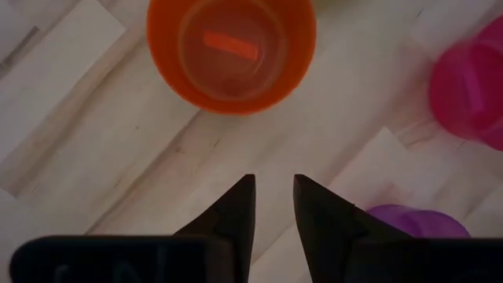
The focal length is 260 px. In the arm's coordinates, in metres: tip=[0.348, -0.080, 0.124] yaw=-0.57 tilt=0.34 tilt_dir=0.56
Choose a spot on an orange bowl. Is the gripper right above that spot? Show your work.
Orange bowl: at (232, 47)
Going straight down, the gripper lands at: (243, 158)
Error right in the image ≈ -0.011 m
Error up in the image ≈ 0.100 m
Image right, in the arm's axes = (cos(yaw), sin(yaw)) = (cos(-0.57), sin(-0.57)) = (0.842, -0.540)
Image up, in the arm's axes = (-sin(yaw), cos(yaw)) = (0.540, 0.842)
Move = error right * image right + error up * image up = -0.011 * (0.842, -0.540) + 0.100 * (0.540, 0.842) = (0.045, 0.090) m
Goal = tip + move = (0.348, -0.080) + (0.045, 0.090) = (0.393, 0.010) m
Distance to move = sqrt(0.045^2 + 0.090^2) = 0.101 m
Lined up (within 0.02 m)? 0.101 >= 0.02, so no
